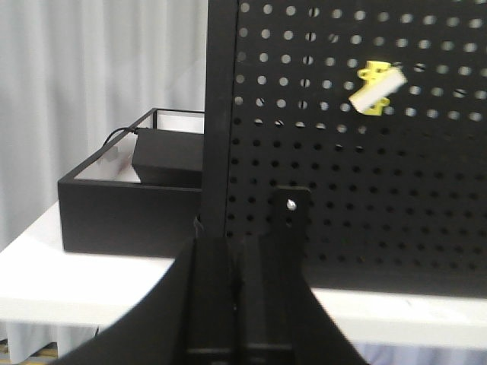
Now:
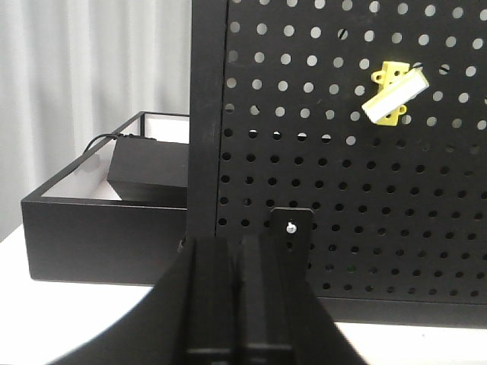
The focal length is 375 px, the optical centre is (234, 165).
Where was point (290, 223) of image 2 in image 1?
[290, 200]
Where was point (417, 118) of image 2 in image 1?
[398, 109]
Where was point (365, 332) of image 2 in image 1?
[357, 299]
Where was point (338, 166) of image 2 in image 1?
[331, 150]
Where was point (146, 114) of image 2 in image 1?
[158, 110]
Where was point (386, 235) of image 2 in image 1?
[374, 211]
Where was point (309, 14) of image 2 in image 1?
[305, 22]
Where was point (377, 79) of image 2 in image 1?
[363, 75]
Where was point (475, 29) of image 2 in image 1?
[445, 33]
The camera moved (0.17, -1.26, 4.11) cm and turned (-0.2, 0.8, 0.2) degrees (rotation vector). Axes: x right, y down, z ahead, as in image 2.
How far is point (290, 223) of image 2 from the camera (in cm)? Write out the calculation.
Match in image 1: (290, 200)
Lens distortion: small
Without the rotation = (290, 200) rotated by (0.2, -0.8, -0.2) degrees = (285, 198)
Shift in y = 198 - 223 = -25 px
Pixels from centre = 198 - 165 = 33 px
Depth = (focal length * move down - pixels from centre * move ahead) / shift = (375 * (-1.26) - 33 * 4.11) / (-25) = (-472.5 - 135.63) / (-25) = -608.13 / (-25) = 24.3 cm
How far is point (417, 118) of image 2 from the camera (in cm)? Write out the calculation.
Match in image 1: (398, 109)
Lens distortion: small
Without the rotation = (398, 109) rotated by (0.2, -0.8, -0.2) degrees = (392, 107)
Shift in x = 392 - 417 = -25 px
Pixels from centre = 392 - 234 = 158 px
Depth = (focal length * move right - pixels from centre * move ahead) / shift = (375 * 0.17 - 158 * 4.11) / (-25) = (63.75 - 649.38) / (-25) = -585.63 / (-25) = 23.4 cm
